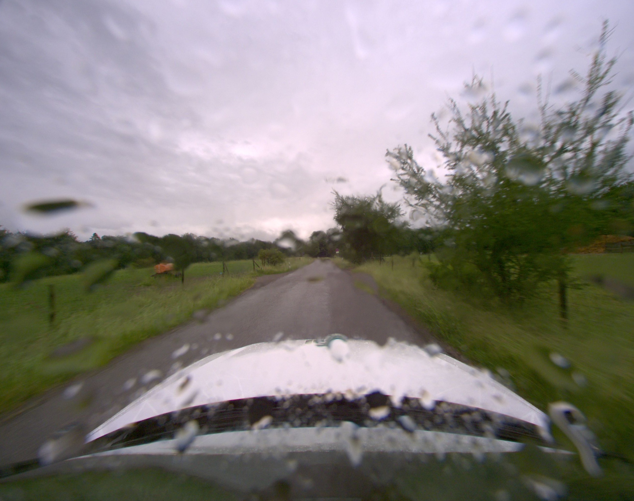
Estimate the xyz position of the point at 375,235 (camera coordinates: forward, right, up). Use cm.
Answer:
(2591, 593, 150)

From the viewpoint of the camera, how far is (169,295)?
8758mm

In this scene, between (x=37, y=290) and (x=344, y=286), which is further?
(x=37, y=290)

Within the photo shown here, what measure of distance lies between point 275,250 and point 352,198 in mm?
10646

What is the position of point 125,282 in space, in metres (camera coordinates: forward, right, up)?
(21.01, -17.39, -2.93)

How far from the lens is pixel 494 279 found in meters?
4.70

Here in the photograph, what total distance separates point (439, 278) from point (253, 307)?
18.9 ft

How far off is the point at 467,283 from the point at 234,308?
6048mm

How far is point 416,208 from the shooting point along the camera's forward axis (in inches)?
291

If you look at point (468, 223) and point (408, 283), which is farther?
point (408, 283)

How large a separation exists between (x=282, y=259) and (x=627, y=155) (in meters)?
25.3

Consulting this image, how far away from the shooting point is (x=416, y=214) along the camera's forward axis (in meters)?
7.39

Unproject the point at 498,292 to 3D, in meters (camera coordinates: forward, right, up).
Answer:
(4.80, 3.58, -0.86)

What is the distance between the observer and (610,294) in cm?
671

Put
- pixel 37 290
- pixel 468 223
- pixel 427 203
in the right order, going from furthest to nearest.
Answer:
pixel 37 290 > pixel 427 203 > pixel 468 223

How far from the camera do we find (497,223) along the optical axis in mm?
4503

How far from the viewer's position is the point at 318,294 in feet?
27.2

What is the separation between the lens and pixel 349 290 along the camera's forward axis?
9.08 meters

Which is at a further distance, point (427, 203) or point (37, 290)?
point (37, 290)

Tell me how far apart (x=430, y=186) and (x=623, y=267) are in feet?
46.2

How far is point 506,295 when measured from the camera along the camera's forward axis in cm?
513

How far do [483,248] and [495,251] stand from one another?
0.25m

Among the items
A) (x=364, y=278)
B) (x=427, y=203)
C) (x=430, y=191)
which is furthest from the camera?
(x=364, y=278)
